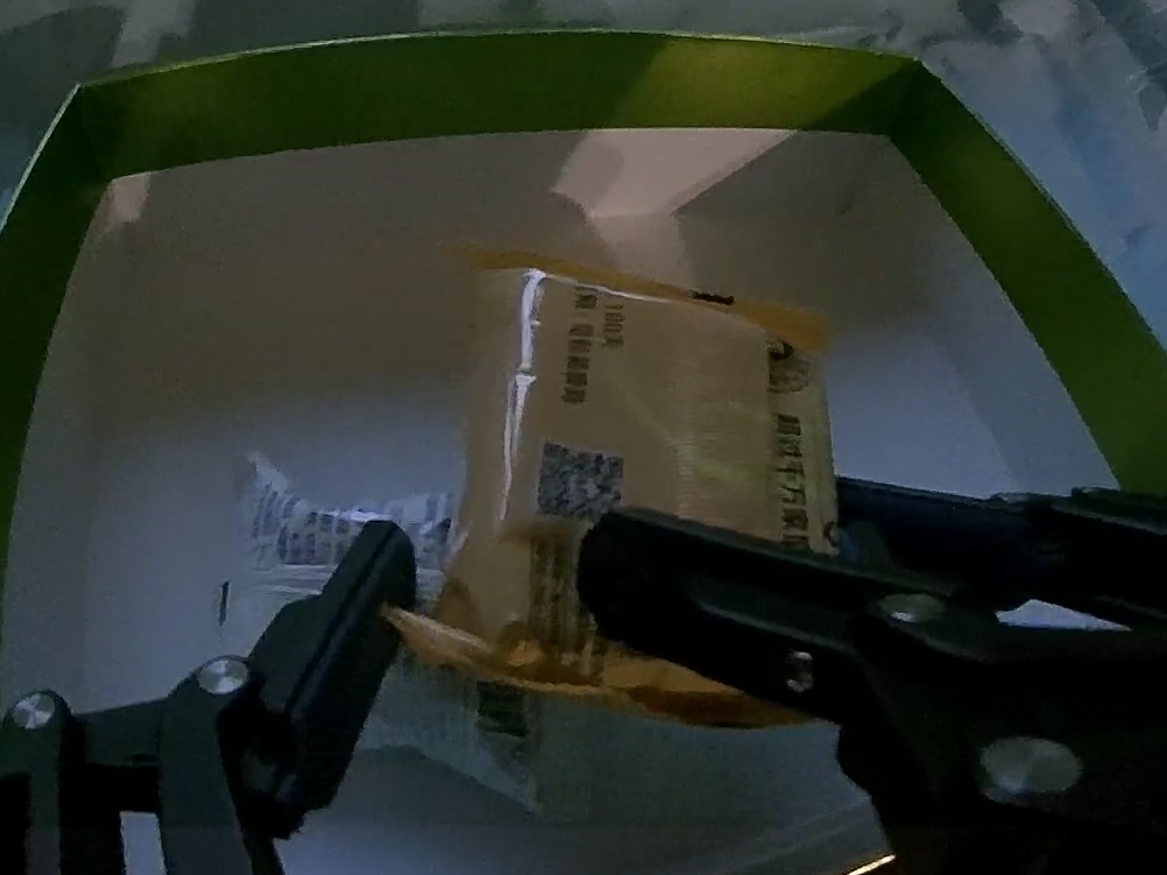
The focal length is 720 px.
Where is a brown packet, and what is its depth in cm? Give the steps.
Pixel: (614, 389)
Opposite edges: (468, 458), (835, 533)
Size in the image = sqrt((835 - 468)^2 + (533 - 458)^2) = 375 px
True size: about 6.0 cm
Distance = focal length * true size / size in the image = 720 * 6.0 / 375 = 11.5 cm
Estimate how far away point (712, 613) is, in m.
0.07
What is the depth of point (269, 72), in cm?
16.1
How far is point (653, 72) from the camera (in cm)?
19.7
